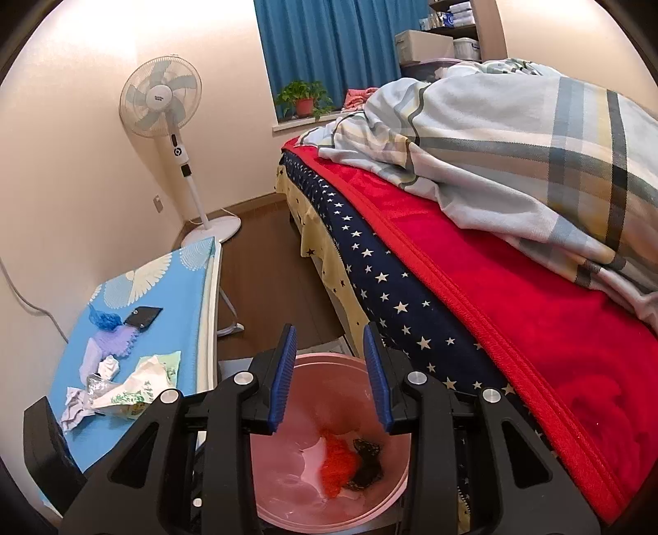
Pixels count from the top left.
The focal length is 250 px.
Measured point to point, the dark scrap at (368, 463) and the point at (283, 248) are 99.5 cm apart.
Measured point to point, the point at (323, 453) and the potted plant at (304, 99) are 191.1 cm apart.
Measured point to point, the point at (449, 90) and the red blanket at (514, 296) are 29.8 cm apart.
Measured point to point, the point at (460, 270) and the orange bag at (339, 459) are 42.7 cm apart.
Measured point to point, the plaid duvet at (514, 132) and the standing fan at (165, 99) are 130.5 cm apart.
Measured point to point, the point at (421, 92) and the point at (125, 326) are 70.2 cm apart.
